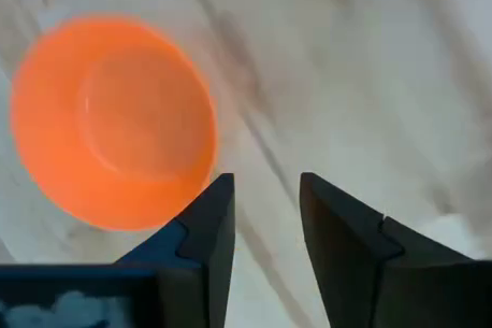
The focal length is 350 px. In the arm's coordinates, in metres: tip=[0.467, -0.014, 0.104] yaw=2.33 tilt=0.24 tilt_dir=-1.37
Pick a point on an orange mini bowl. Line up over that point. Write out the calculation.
Orange mini bowl: pixel (113, 117)
Going straight down, the gripper lands at: (296, 121)
Offset right in the image: about -0.121 m
Offset up in the image: about -0.001 m
Image right, in the arm's axes = (cos(yaw), sin(yaw)) = (cos(2.33), sin(2.33)) = (-0.688, 0.725)
Image up, in the arm's axes = (-sin(yaw), cos(yaw)) = (-0.725, -0.688)
Move = offset right * image right + offset up * image up = -0.121 * (-0.688, 0.725) + (-0.001) * (-0.725, -0.688) = (0.084, -0.087) m
Target = tip + move = (0.467, -0.014) + (0.084, -0.087) = (0.551, -0.101) m
Length of the move = sqrt(0.084^2 + (-0.087)^2) = 0.121 m
Lined up already (within 0.02 m)? 0.121 >= 0.02, so no
